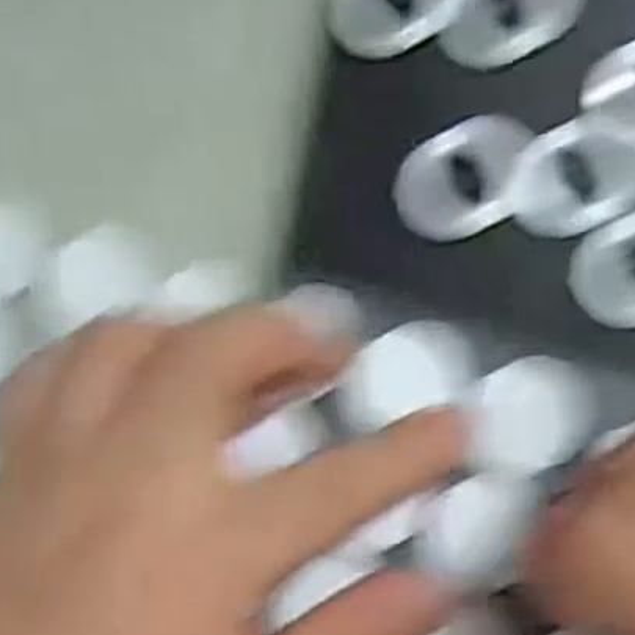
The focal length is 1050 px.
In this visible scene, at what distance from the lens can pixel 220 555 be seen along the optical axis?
236mm

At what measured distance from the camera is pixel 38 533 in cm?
24.4

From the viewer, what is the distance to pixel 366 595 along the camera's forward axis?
25.5 centimetres

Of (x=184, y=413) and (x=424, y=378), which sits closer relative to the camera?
(x=184, y=413)

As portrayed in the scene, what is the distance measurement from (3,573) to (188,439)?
0.056m

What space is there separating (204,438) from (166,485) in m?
0.014

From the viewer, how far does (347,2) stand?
0.956 ft

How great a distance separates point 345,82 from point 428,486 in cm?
11.5

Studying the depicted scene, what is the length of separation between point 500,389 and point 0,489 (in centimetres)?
12.7

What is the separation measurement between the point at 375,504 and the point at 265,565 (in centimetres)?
3.3

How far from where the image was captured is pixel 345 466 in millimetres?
256

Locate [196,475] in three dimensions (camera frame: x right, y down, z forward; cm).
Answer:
(-2.8, 3.6, 23.7)

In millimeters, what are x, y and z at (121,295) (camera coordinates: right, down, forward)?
(-54, -6, 290)

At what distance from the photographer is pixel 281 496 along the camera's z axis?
24.6 cm

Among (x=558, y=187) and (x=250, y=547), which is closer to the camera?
(x=250, y=547)

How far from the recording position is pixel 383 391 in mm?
276

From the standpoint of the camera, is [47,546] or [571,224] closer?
[47,546]

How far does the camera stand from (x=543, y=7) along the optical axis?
285 mm

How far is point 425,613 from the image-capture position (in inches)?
10.12

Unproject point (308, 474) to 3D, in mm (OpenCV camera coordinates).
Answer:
(-2, 38, 251)
